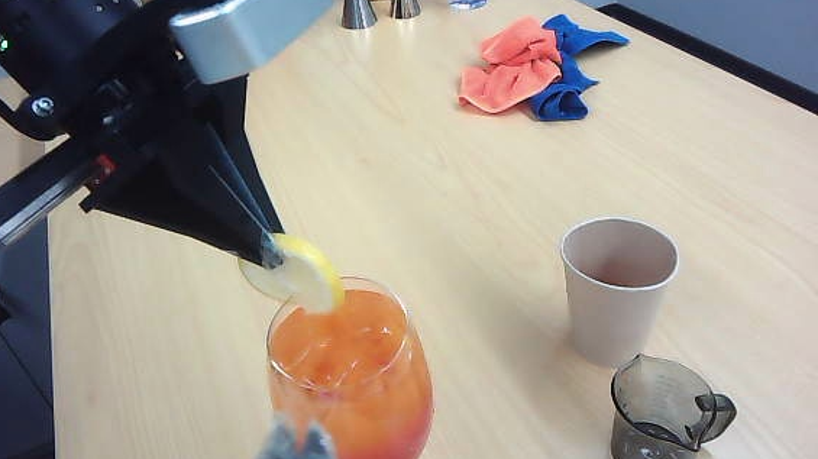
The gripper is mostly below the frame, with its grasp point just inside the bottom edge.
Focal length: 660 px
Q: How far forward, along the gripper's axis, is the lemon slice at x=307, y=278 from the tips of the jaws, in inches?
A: Roughly 6.7 inches.
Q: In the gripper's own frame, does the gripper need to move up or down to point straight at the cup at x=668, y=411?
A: Down.
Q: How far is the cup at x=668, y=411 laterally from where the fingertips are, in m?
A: Right by 0.205 meters.
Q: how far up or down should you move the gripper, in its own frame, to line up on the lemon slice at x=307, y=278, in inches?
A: Down by 4.4 inches.
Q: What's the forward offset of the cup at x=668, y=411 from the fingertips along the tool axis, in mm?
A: Roughly 237 millimeters.
